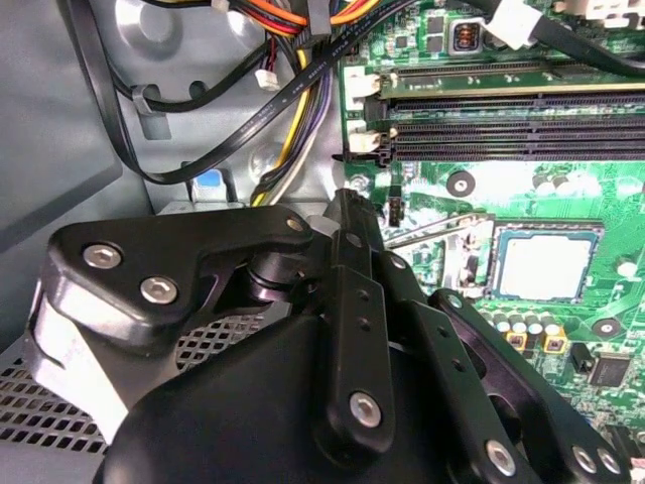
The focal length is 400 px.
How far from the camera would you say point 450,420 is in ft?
0.232

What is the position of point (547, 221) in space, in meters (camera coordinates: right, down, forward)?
(0.097, -0.008, 0.170)

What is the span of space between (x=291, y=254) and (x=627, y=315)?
17.5cm

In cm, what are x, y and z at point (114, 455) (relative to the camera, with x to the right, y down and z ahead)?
(-2.6, 2.7, 4.9)

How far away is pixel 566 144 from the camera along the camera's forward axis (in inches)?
5.86

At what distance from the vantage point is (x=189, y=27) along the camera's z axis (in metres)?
0.166

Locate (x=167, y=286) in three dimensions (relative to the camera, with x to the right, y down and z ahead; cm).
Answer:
(-2.8, 0.8, 7.2)

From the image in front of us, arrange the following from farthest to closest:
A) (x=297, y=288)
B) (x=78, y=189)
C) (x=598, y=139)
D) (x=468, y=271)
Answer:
(x=468, y=271) → (x=78, y=189) → (x=598, y=139) → (x=297, y=288)

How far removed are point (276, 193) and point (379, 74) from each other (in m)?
0.064

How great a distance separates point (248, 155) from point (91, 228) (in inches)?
4.87

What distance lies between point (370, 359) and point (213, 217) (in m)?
0.051

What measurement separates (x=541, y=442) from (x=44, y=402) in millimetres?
122

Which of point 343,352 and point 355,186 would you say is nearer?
point 343,352

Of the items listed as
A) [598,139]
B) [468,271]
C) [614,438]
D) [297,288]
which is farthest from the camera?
[614,438]

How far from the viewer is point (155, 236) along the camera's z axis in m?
0.082

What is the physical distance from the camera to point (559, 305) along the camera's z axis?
191 mm

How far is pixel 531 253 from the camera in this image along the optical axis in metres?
0.173

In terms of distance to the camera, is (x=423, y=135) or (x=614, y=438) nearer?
(x=423, y=135)

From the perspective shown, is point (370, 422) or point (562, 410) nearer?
point (370, 422)

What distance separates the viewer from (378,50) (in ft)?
0.487

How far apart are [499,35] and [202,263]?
11.5 centimetres

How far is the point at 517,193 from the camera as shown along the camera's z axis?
0.547 feet

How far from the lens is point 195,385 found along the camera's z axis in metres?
0.061
